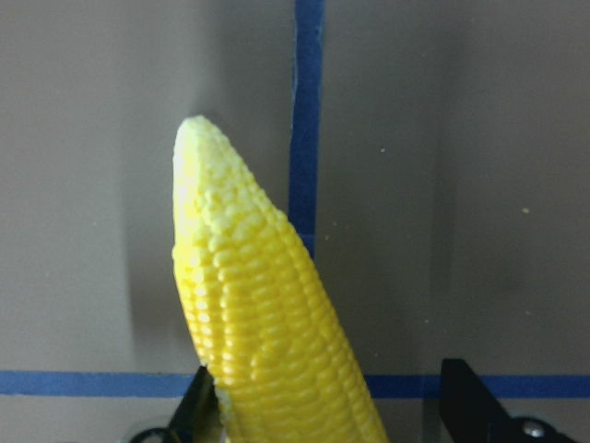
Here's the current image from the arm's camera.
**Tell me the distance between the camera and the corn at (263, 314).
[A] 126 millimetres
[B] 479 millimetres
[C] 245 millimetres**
A

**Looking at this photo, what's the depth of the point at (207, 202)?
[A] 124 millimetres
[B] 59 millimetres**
A

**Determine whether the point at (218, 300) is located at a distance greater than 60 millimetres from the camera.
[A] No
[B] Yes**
B

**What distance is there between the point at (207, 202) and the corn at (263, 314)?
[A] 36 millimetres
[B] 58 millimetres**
A

